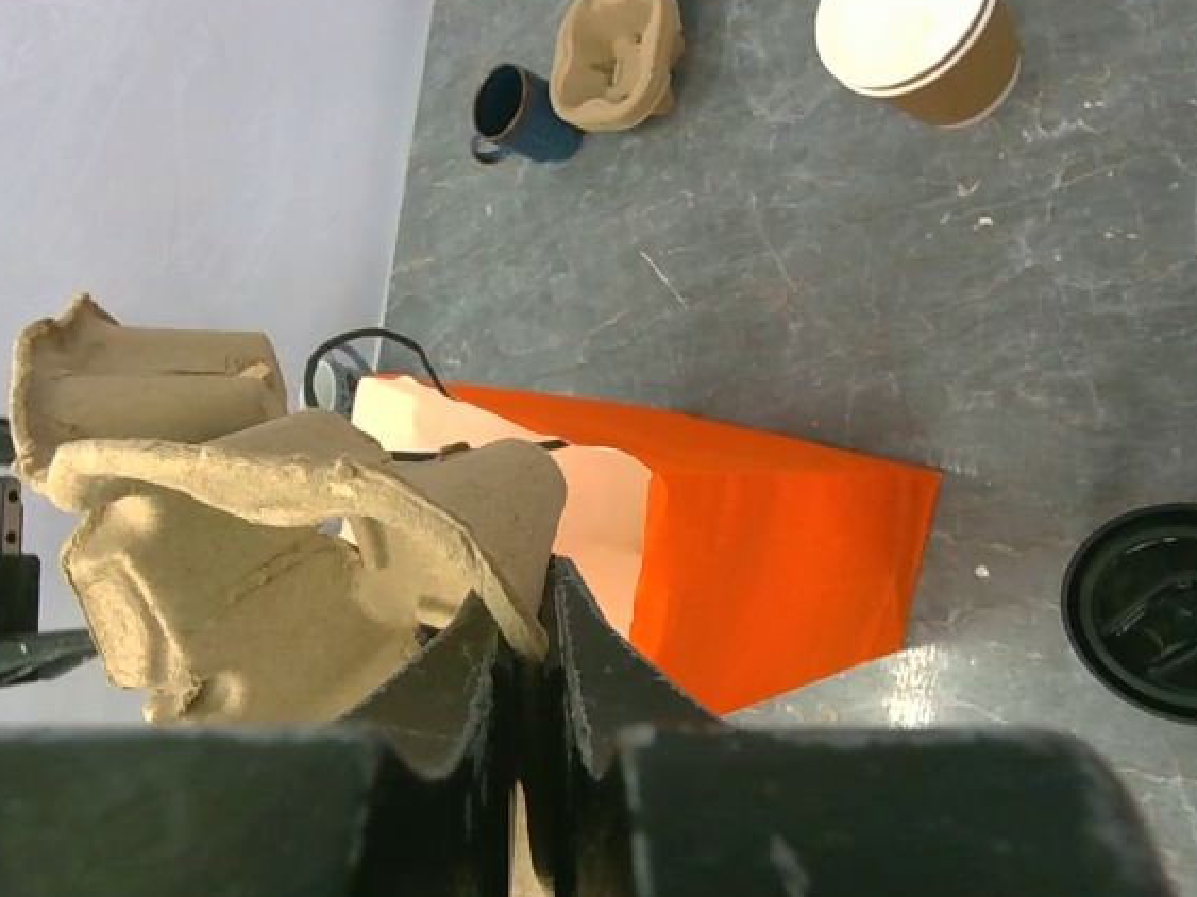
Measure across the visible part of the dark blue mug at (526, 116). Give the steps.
True size ≈ 6.7 cm
Edges: (526, 71), (526, 156)
Size in the image = 156 - 71 = 85 px
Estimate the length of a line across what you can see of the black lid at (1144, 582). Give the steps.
True size ≈ 8.0 cm
Edges: (1144, 509), (1144, 706)
Size in the image = 706 - 509 = 197 px
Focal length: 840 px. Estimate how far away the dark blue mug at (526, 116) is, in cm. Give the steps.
Depth = focal length · true size / size in the image = 840 · 6.7 / 85 = 66.2 cm
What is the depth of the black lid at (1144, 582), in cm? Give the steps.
Depth = focal length · true size / size in the image = 840 · 8.0 / 197 = 34.1 cm
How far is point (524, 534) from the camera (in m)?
0.13
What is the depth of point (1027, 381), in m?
0.46
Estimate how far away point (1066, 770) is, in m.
0.03
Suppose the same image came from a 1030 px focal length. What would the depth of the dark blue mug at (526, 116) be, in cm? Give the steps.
Depth = focal length · true size / size in the image = 1030 · 6.7 / 85 = 81.2 cm
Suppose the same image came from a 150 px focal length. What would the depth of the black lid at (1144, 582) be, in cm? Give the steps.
Depth = focal length · true size / size in the image = 150 · 8.0 / 197 = 6.1 cm
